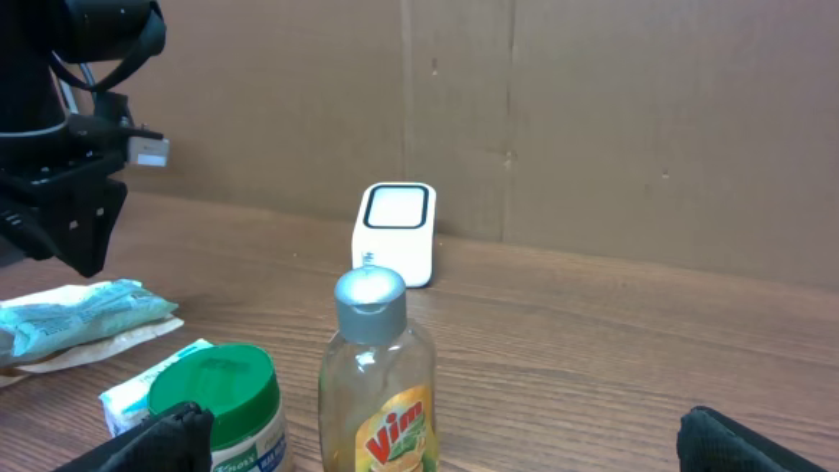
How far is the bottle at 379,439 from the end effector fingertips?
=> 13.3 centimetres
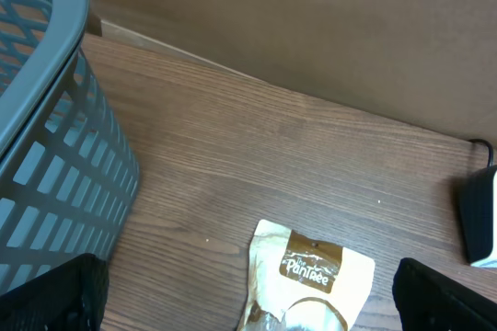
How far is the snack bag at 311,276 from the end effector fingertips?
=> 29.0 centimetres
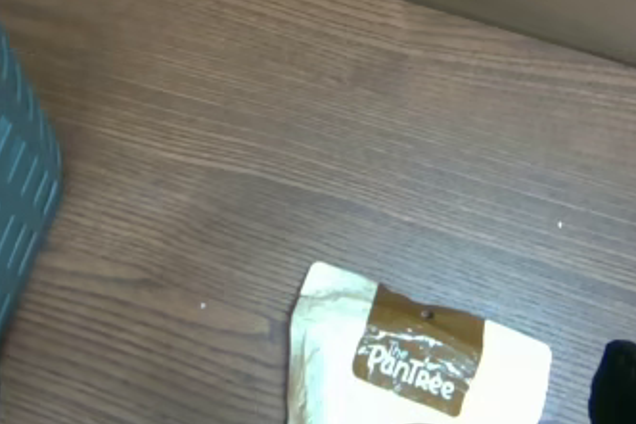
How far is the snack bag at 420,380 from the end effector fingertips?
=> 29.0 centimetres
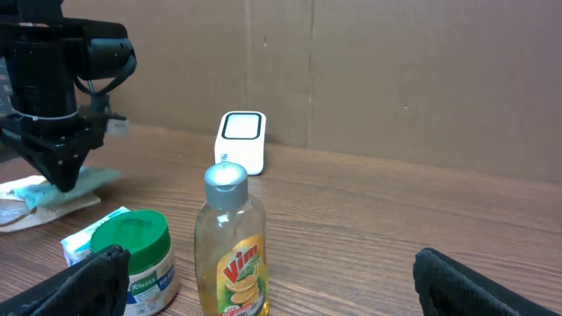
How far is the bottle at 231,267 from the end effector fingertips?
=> 13.2 centimetres
